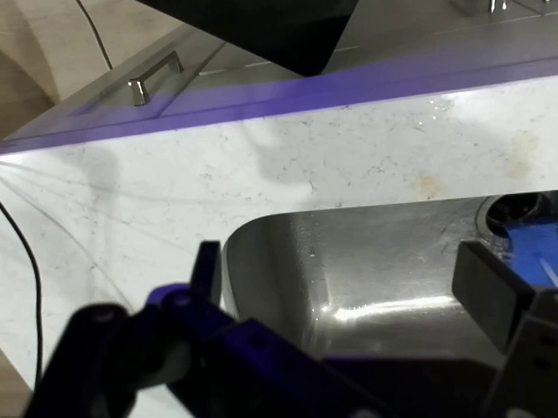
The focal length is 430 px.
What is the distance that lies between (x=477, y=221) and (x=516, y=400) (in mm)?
650

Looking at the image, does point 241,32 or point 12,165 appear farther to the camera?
point 241,32

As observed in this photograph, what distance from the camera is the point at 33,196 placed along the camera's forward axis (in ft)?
1.395

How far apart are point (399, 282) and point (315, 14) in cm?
47.5

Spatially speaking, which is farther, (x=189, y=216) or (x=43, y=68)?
(x=43, y=68)

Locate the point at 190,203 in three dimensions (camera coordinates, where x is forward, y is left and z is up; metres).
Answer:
(0.407, 0.084, 0.005)

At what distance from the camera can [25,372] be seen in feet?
1.974

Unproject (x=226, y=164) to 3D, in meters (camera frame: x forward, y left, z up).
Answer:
(0.379, 0.046, 0.039)

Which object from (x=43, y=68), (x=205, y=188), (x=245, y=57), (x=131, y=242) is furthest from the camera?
(x=43, y=68)

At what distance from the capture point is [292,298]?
71.2 cm

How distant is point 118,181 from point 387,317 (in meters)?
0.542

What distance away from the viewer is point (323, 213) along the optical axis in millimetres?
684

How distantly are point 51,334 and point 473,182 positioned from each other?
0.519m

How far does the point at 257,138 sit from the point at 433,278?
491 millimetres

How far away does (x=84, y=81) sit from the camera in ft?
4.511

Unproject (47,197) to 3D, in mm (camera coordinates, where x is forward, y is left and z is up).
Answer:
(424, 233, 11)

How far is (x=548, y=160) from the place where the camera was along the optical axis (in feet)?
1.137

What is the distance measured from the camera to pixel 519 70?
1.105 feet

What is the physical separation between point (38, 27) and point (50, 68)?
12.6 cm

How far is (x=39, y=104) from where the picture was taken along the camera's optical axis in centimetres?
144.0

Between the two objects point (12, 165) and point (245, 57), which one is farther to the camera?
point (245, 57)

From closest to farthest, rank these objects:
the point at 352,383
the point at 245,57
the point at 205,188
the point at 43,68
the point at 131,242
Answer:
1. the point at 352,383
2. the point at 205,188
3. the point at 131,242
4. the point at 245,57
5. the point at 43,68

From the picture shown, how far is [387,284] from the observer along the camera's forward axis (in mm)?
748
